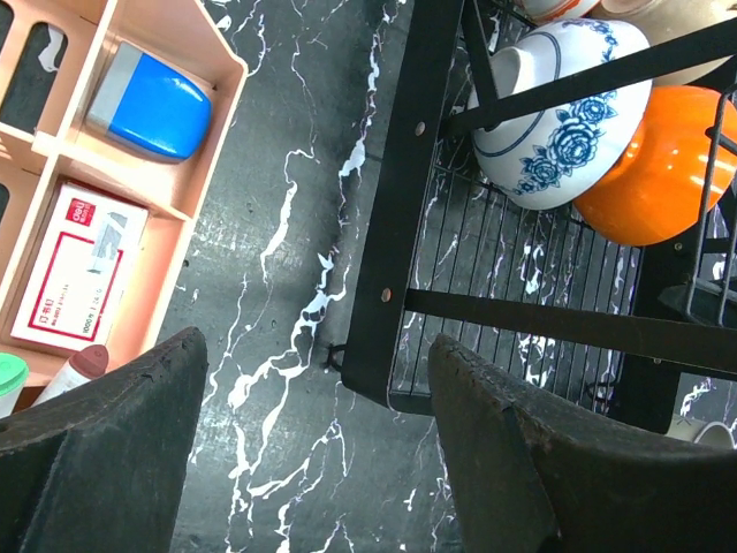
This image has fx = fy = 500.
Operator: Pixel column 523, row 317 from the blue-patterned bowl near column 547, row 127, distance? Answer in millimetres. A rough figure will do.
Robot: 124 mm.
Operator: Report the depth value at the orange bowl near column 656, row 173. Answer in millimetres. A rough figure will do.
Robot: 336 mm.
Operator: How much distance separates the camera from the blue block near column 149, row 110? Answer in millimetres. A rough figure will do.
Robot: 232 mm.
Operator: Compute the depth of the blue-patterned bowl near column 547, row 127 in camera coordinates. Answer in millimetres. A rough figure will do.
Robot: 284 mm.
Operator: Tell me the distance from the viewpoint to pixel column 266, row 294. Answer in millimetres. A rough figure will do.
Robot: 296 mm.
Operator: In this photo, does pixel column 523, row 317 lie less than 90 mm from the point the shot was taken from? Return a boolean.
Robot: False
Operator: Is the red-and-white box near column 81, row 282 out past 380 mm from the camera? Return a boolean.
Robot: False
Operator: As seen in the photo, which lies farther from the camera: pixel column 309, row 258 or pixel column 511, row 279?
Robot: Pixel column 511, row 279.
